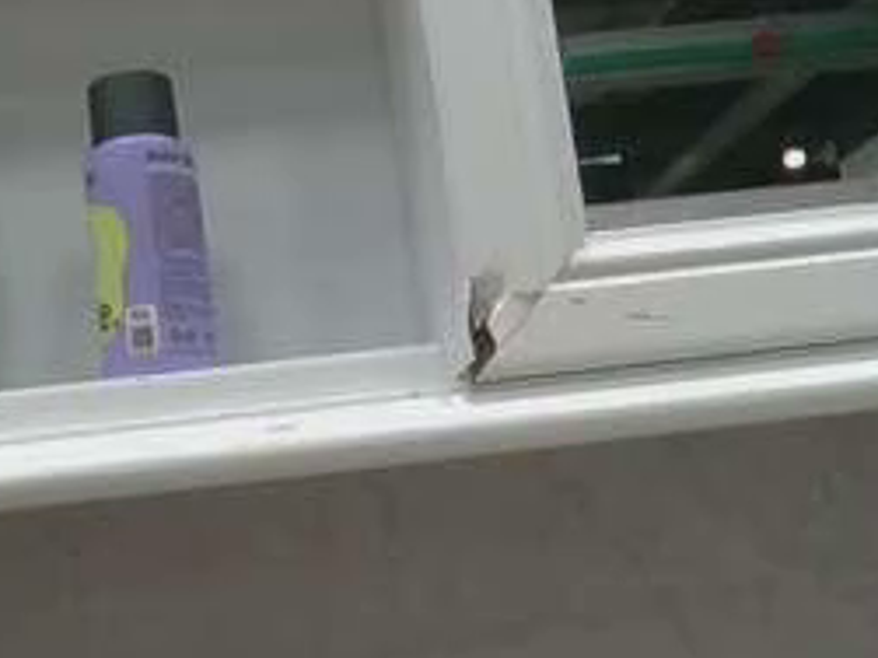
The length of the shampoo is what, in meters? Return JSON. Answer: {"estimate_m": 0.120}
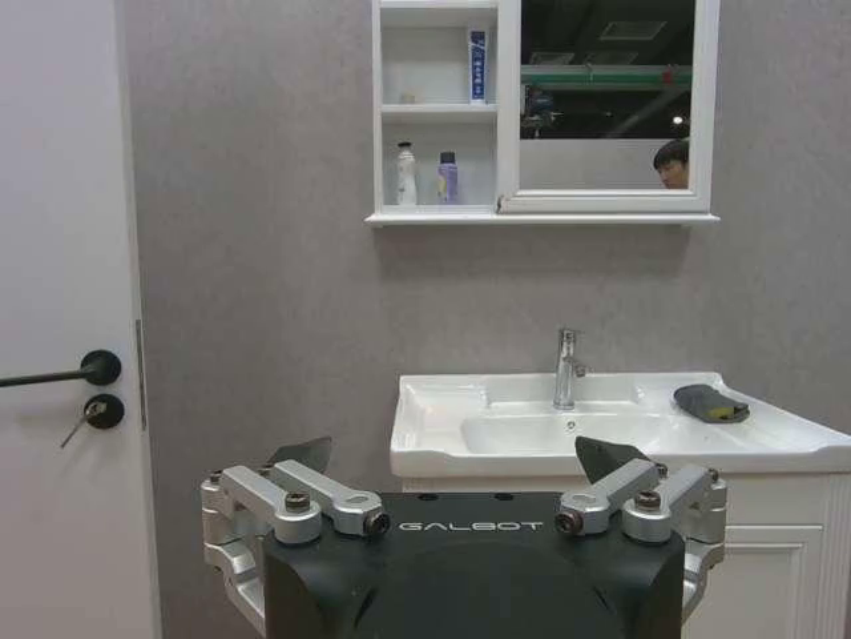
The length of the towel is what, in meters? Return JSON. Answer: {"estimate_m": 0.154}
